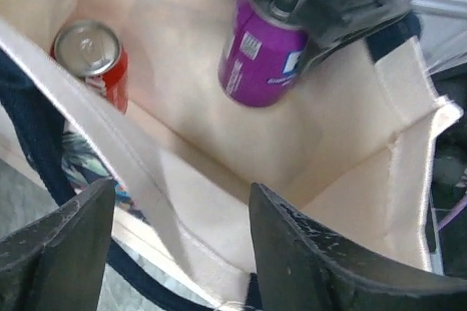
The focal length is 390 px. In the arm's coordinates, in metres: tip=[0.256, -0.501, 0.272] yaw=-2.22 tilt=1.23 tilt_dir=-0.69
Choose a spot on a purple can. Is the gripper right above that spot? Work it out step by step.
Purple can: pixel (259, 64)
Going straight down, the gripper lands at: (175, 218)
Error right in the picture ≈ 0.059 m
Error up in the picture ≈ 0.111 m
Picture right, in the arm's axes = (cos(yaw), sin(yaw)) = (cos(-2.22), sin(-2.22)) = (-0.605, -0.797)
Picture up, in the arm's axes = (-sin(yaw), cos(yaw)) = (0.797, -0.605)
Move = error right * picture right + error up * picture up = 0.059 * (-0.605, -0.797) + 0.111 * (0.797, -0.605) = (0.053, -0.114) m
New position = tip + move = (0.256, -0.501) + (0.053, -0.114) = (0.309, -0.615) m
Length of the move = sqrt(0.053^2 + (-0.114)^2) = 0.126 m
Lined up (within 0.02 m)? 0.126 >= 0.02, so no
